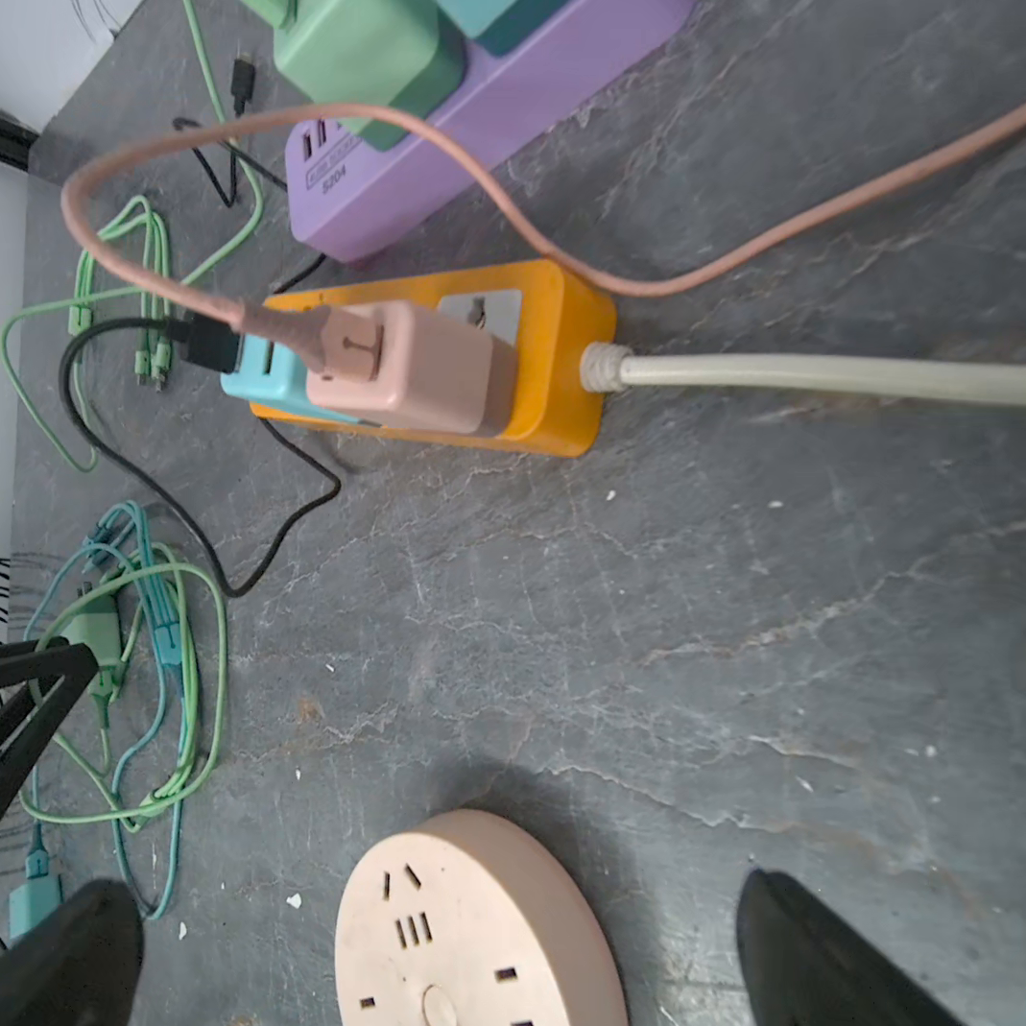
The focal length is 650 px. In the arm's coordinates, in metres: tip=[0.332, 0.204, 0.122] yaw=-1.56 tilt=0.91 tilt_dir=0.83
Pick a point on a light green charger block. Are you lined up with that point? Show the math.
Light green charger block: at (370, 45)
Going straight down, the gripper lands at: (710, 768)
Gap right in the picture: about -0.063 m
Gap up in the picture: about 0.195 m
Picture right, in the arm's axes = (cos(yaw), sin(yaw)) = (cos(-1.56), sin(-1.56)) = (0.011, -1.000)
Picture up, in the arm's axes = (-sin(yaw), cos(yaw)) = (1.000, 0.011)
Move = gap right * picture right + gap up * picture up = -0.063 * (0.011, -1.000) + 0.195 * (1.000, 0.011) = (0.194, 0.065) m
Goal = tip + move = (0.332, 0.204) + (0.194, 0.065) = (0.526, 0.269) m
Length of the move = sqrt(0.194^2 + 0.065^2) = 0.205 m
Lined up (within 0.02 m)? 0.205 >= 0.02, so no
